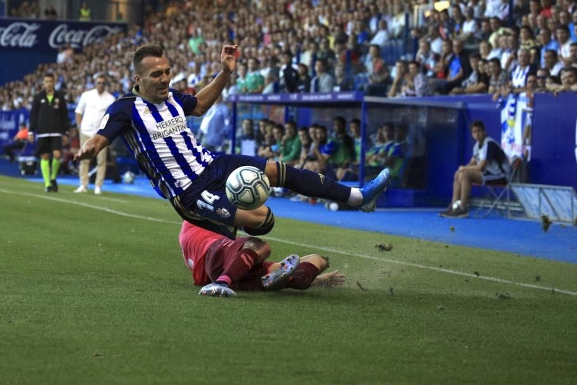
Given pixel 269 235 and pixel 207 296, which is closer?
pixel 207 296

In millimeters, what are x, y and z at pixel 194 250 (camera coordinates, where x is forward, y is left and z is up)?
(7370, 698, -432)

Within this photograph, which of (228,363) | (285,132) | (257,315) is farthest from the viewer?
(285,132)

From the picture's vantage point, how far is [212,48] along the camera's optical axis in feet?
102

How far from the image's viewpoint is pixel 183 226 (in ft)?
25.7

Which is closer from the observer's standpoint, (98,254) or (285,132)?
(98,254)

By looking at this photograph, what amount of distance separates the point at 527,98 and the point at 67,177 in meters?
14.8

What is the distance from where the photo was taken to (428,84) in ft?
60.7

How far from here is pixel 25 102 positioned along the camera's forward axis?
4084cm

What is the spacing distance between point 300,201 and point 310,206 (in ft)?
4.35

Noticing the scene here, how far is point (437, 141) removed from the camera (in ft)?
58.0

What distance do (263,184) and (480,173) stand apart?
9.17 meters

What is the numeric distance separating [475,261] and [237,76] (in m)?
17.4

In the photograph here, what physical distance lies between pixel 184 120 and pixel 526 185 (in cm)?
845

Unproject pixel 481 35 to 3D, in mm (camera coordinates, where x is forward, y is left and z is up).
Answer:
(19554, -3783, 3089)

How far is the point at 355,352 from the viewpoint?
510cm

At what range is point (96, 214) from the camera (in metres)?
14.4

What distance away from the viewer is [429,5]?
71.7 ft

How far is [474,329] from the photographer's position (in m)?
5.89

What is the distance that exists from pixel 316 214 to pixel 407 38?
7008mm

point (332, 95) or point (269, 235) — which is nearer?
point (269, 235)

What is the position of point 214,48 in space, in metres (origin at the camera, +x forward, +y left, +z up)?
(31.22, 2.31, 4.52)

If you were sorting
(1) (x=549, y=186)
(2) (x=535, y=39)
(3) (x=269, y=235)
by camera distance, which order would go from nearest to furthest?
(3) (x=269, y=235) < (1) (x=549, y=186) < (2) (x=535, y=39)
